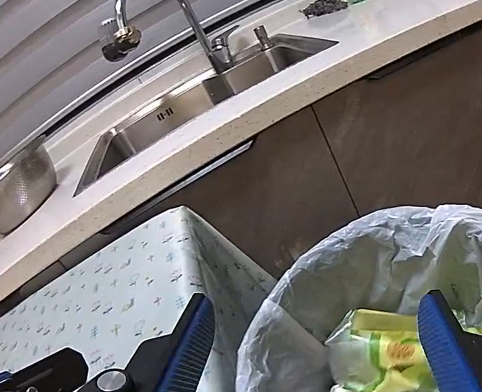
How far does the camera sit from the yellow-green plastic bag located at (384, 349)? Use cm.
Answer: The camera is 30.5 centimeters from the yellow-green plastic bag located at (384, 349).
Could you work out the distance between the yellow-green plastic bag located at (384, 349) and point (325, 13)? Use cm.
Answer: Around 95.9 centimeters, point to point.
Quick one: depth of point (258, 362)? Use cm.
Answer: Maybe 30.9 centimeters.
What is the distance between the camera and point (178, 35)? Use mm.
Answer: I'd estimate 1118 millimeters.
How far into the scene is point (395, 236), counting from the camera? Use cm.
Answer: Close to 33.4 centimeters.
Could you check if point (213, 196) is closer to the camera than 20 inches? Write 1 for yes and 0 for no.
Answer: 0
